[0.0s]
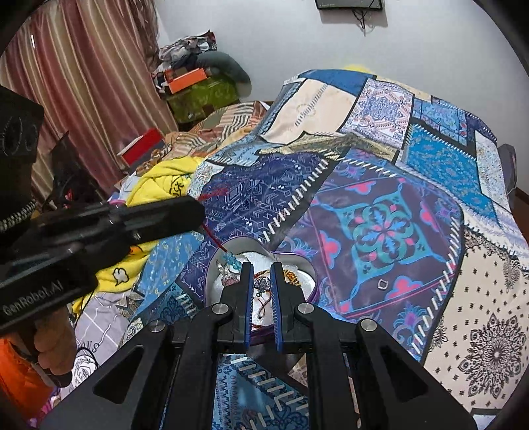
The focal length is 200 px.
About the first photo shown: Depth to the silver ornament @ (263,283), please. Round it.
About 0.17m

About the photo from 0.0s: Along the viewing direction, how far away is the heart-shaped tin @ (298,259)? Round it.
About 0.17m

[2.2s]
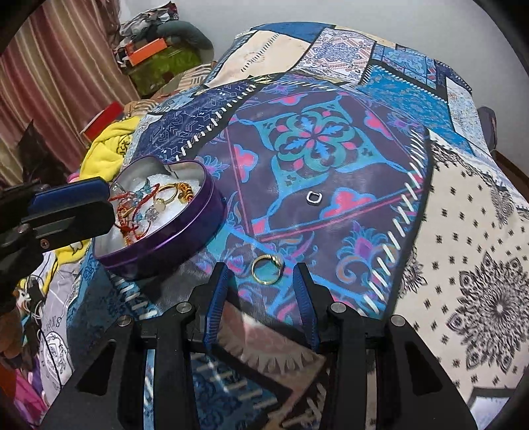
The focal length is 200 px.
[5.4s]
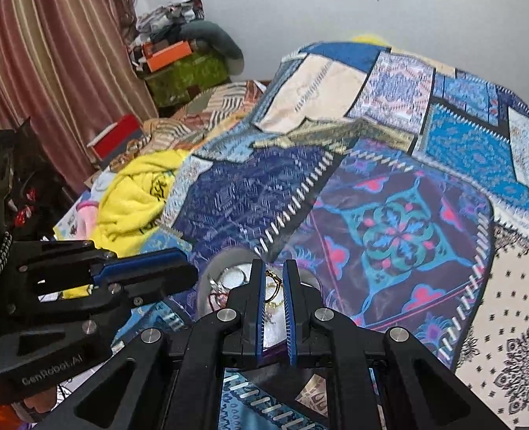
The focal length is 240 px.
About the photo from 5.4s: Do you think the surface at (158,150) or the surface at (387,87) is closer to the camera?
The surface at (387,87)

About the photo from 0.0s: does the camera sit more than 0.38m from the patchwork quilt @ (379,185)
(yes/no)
No

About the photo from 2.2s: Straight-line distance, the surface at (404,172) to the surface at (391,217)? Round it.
About 0.04m

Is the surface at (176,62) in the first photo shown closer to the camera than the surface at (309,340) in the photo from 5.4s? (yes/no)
No

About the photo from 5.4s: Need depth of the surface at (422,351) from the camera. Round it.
About 0.05m

